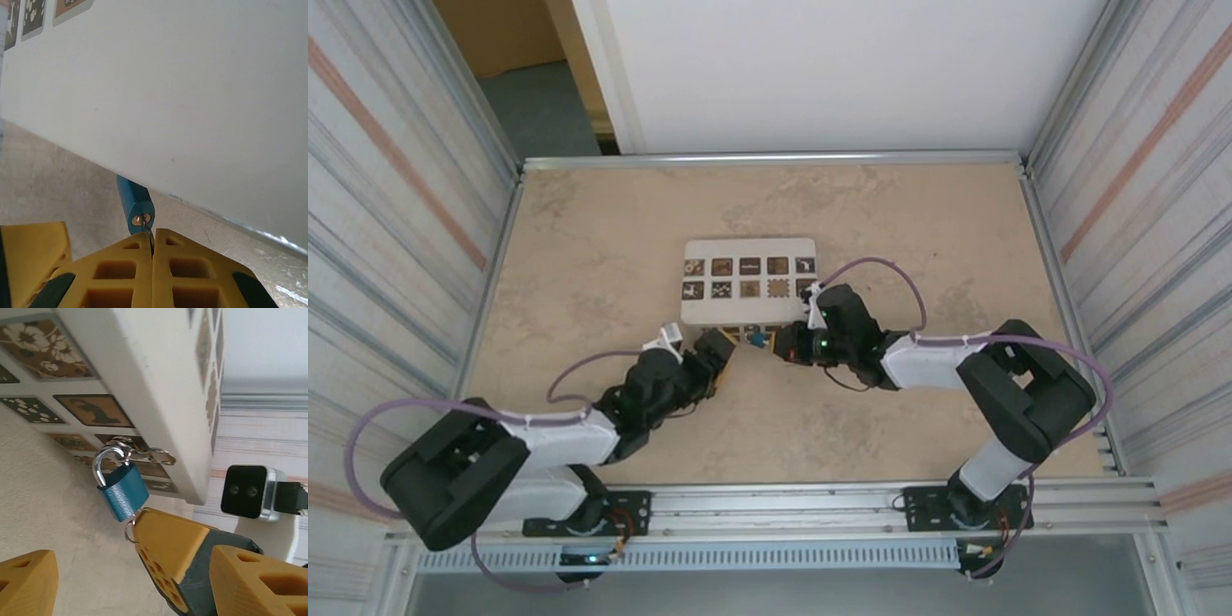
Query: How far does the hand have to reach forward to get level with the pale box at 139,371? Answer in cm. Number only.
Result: 2.2
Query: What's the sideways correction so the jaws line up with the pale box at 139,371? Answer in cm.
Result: right: 0.2
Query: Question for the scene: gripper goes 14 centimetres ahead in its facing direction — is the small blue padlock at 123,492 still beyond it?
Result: Nope
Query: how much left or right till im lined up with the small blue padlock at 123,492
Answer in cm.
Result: left: 0.4
